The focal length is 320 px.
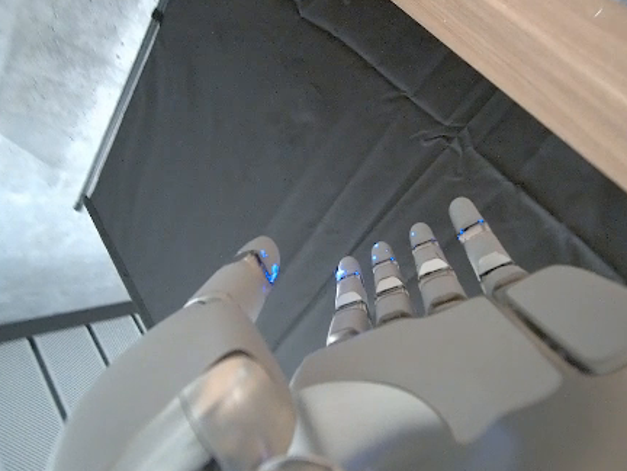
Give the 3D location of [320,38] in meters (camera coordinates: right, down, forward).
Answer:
(0.015, -0.348, 0.630)

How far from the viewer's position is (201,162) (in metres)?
0.77

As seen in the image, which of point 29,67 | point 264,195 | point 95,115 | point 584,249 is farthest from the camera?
point 95,115

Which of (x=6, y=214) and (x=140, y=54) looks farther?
(x=6, y=214)

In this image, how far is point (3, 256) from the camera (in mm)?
1128

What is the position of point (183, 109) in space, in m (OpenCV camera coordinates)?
(-0.306, -0.275, 0.811)

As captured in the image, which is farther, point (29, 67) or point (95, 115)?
point (95, 115)

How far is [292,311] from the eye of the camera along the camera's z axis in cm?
63.1

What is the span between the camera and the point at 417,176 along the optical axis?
20.78 inches

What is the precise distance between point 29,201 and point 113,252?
361 millimetres

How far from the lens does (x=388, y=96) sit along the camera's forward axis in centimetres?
56.0

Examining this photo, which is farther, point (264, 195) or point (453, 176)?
point (264, 195)

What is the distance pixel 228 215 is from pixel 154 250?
253 mm

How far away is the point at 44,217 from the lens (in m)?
1.12

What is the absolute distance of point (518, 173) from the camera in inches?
17.87

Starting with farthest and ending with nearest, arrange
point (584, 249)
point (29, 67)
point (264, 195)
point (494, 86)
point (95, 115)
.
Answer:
point (95, 115) > point (29, 67) > point (264, 195) > point (494, 86) > point (584, 249)

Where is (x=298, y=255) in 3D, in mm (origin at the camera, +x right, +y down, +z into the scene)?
(-27, 35, 632)

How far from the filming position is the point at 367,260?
561 mm

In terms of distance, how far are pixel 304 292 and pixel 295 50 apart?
44.1 centimetres

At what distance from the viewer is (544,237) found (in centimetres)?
43.2

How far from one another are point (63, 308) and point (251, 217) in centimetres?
123.2

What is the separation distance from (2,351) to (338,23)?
4.947ft

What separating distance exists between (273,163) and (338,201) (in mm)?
166
